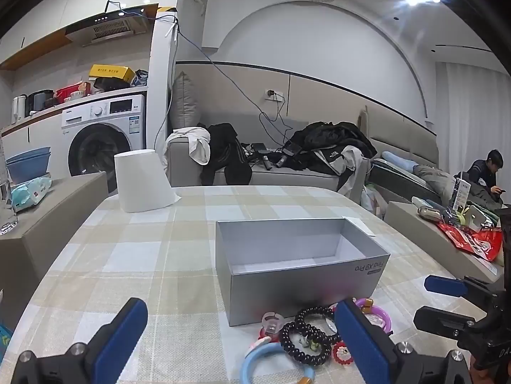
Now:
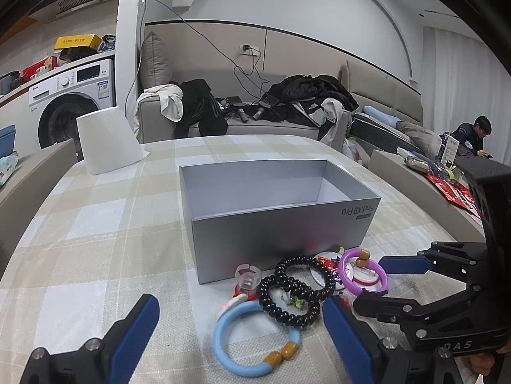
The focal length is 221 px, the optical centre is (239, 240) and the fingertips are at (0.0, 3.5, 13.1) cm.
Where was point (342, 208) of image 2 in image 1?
[355, 266]
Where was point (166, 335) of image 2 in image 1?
[199, 366]
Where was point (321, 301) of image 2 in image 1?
[332, 345]
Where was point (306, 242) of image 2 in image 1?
[323, 294]
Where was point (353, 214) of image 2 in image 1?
[365, 270]
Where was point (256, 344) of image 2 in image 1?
[276, 378]
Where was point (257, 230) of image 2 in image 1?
[282, 285]
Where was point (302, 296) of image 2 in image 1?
[316, 340]
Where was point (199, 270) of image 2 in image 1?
[230, 314]
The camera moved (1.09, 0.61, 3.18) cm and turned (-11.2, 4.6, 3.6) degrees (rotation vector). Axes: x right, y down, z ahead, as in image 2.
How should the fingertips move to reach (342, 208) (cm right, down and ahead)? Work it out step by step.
In image 1: (355, 266)
Lens distortion: too large to triangulate
Estimated depth ≈ 17.2 cm
Right of the camera ≈ 8.8 cm
Down from the camera ≈ -2.7 cm
From the fingertips = (right, down, depth) − fingertips = (8.8, -2.7, 17.2) − (0.0, 3.5, 13.1) = (8.8, -6.2, 4.1) cm
If I closed now, would that point be between the fingertips? no
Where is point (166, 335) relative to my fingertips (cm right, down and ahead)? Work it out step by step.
In image 1: (199, 366)
Lens distortion: too large to triangulate
Estimated depth ≈ 13.8 cm
Right of the camera ≈ -5.1 cm
Down from the camera ≈ 6.6 cm
From the fingertips = (right, down, depth) − fingertips = (-5.1, 6.6, 13.8) − (0.0, 3.5, 13.1) = (-5.1, 3.1, 0.7) cm
If I closed now, would that point be between the fingertips? no
